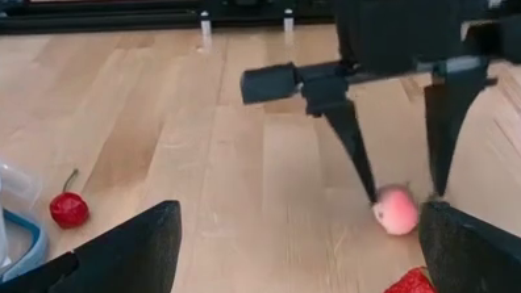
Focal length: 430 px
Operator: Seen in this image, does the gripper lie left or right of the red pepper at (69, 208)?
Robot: right
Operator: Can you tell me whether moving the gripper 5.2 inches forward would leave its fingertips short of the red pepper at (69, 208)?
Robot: yes
